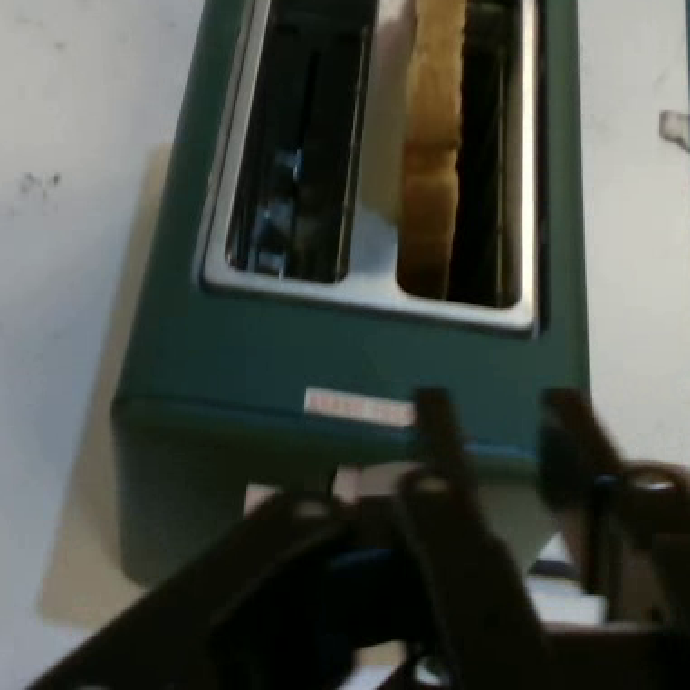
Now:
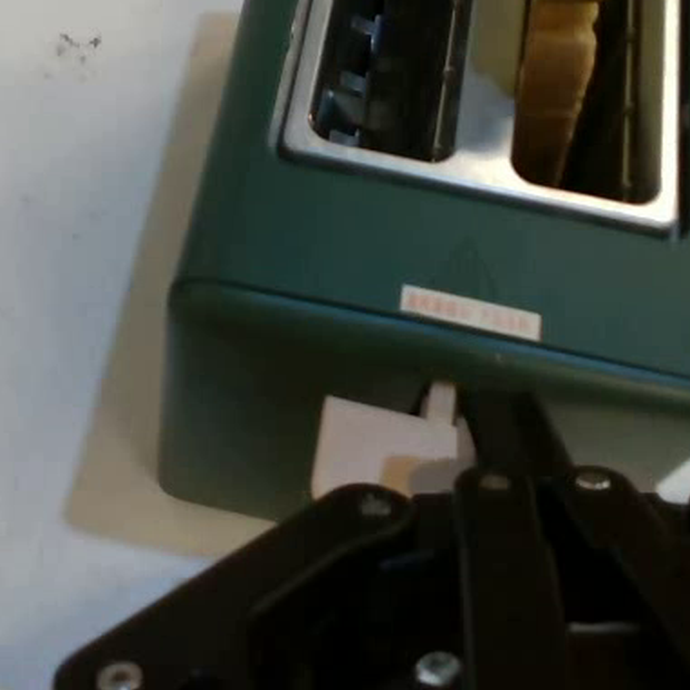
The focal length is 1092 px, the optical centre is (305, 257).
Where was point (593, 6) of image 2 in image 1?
[452, 153]
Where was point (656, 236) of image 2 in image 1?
[519, 335]
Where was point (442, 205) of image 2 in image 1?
[338, 321]
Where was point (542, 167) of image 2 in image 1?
[430, 281]
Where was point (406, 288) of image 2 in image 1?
[309, 391]
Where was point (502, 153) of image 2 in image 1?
[389, 274]
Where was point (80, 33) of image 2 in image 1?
[41, 172]
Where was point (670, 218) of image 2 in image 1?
[531, 319]
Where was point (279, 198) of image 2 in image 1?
[201, 323]
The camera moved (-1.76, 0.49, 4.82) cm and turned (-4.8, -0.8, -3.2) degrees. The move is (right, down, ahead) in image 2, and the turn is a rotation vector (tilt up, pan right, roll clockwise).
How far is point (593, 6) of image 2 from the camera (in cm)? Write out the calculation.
Same point in image 1: (452, 153)
Lens distortion: small
Corrected for the turn = (452, 153) rotated by (4.8, 0.8, 3.2) degrees = (478, 68)
Parallax in x = 478 - 593 = -115 px
Pixels from centre = 478 - 305 = 173 px
Depth = (focal length * move right - pixels from centre * move ahead) / parallax = (1092 * (-1.76) - 173 * 4.82) / (-115) = (-1921.92 - 833.86) / (-115) = -2755.78 / (-115) = 24.0 cm
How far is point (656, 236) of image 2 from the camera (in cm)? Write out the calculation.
Same point in image 1: (519, 335)
Lens distortion: small
Corrected for the turn = (519, 335) rotated by (4.8, 0.8, 3.2) degrees = (532, 256)
Parallax in x = 532 - 656 = -124 px
Pixels from centre = 532 - 305 = 227 px
Depth = (focal length * move right - pixels from centre * move ahead) / parallax = (1092 * (-1.76) - 227 * 4.82) / (-124) = (-1921.92 - 1094.14) / (-124) = -3016.06 / (-124) = 24.3 cm
